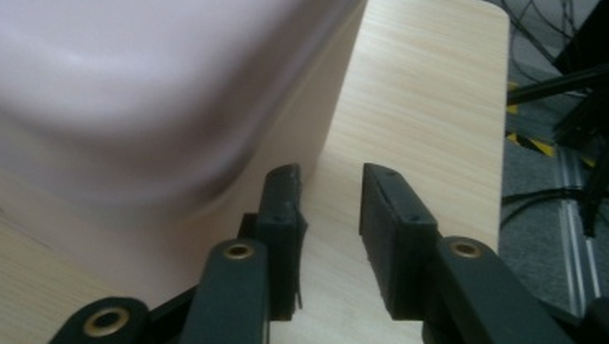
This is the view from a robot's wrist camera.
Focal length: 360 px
Checking: how far is the surface at 346,9 from the surface at 471,310? A rough figure will do.

Roughly 9 centimeters.

Which has more distance from the camera: the surface at 346,9 or the surface at 283,209?

The surface at 346,9.

Where along the depth axis is the surface at 379,46, counting from the camera? A rough figure will do.

Roughly 33 centimeters.

Need to know the nearer one: the surface at 326,316 or the surface at 471,310.

The surface at 471,310.

Say the depth of the surface at 157,338. A rough figure will do.

Roughly 6 centimeters.

What is the Euclidean distance between the surface at 283,209 and the surface at 379,46? A rough figure will do.

Roughly 29 centimeters.

What distance separates the surface at 509,145 from the camera? A rough figure will do.

Roughly 115 centimeters.

